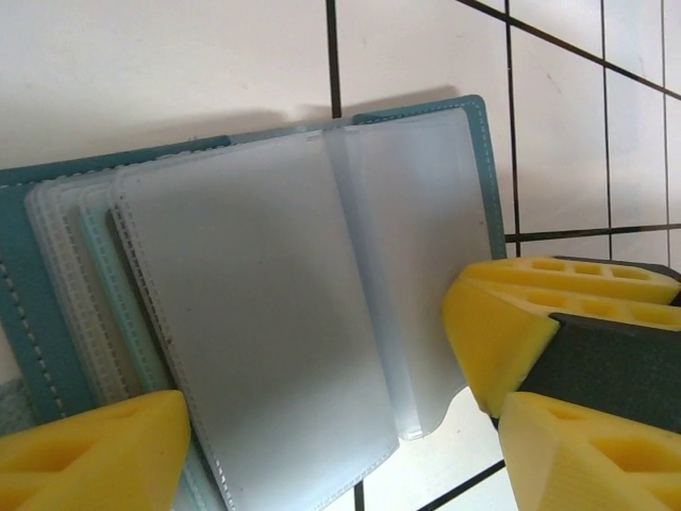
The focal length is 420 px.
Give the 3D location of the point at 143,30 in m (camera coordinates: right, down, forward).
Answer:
(-0.047, -0.055, 0.101)

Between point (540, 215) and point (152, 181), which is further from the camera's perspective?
point (540, 215)

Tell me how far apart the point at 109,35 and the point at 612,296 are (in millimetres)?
153

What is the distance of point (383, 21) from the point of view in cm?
14.6

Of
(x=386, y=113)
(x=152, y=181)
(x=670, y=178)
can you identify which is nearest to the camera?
(x=152, y=181)

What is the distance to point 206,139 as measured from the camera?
11.0 cm

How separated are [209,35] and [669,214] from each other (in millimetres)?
348

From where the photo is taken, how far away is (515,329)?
0.11 metres

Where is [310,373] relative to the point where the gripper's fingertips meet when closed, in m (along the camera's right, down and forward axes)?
(-0.009, -0.003, 0.019)

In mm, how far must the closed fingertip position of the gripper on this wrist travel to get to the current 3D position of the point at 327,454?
31

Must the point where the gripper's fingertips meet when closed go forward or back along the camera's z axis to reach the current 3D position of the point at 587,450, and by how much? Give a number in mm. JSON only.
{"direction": "back", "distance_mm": 28}

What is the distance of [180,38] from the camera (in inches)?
4.18

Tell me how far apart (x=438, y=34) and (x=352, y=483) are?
16.3cm

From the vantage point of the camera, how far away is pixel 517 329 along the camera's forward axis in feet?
0.35

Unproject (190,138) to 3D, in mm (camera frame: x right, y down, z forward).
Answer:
(-38, -31, 108)

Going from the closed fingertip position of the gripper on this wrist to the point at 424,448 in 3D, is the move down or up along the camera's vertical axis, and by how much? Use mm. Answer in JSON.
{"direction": "down", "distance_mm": 37}

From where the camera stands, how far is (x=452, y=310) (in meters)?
0.13

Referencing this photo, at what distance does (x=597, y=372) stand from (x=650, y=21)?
0.31 metres

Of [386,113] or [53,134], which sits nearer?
[53,134]

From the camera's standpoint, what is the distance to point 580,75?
0.758 ft

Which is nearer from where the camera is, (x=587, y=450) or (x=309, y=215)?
(x=587, y=450)

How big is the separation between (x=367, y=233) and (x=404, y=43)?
79 mm

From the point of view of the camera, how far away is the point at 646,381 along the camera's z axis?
0.09 m

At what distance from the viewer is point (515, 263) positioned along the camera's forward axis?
0.14 m

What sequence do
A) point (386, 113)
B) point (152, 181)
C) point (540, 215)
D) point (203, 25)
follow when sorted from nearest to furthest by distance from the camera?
1. point (152, 181)
2. point (203, 25)
3. point (386, 113)
4. point (540, 215)

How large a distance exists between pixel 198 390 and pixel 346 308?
4.4 centimetres

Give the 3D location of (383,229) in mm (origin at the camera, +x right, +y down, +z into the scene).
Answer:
(13, -8, 125)
